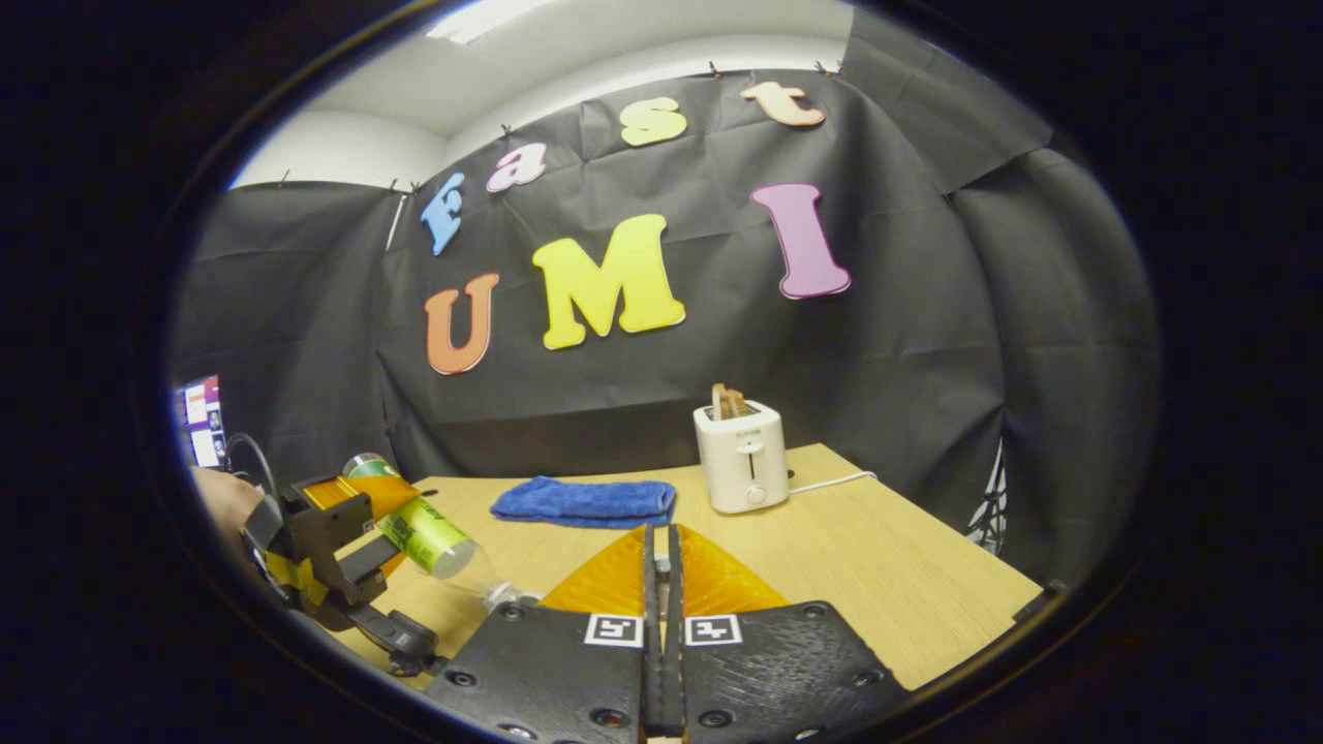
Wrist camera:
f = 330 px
the white toaster span across	12.3 cm
estimated depth of the white toaster	44.6 cm
distance camera to the blue towel	50.4 cm
